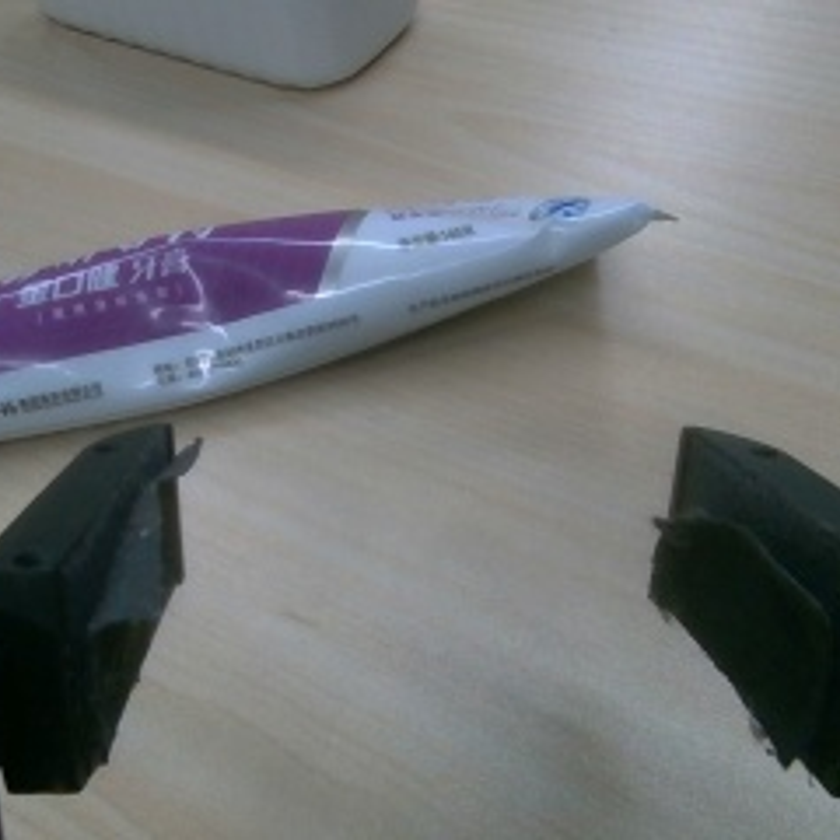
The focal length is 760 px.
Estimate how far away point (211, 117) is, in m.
0.244
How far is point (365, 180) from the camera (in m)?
0.219
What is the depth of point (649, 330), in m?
0.179
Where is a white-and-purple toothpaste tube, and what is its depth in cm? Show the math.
Pixel: (145, 327)
Opposite edges: (179, 235), (219, 395)
Size in pixels = sqrt((219 - 179)^2 + (395 - 235)^2) = 165 px
True size ≈ 3.6 cm
Depth = focal length * true size / size in pixels = 760 * 3.6 / 165 = 16.6 cm
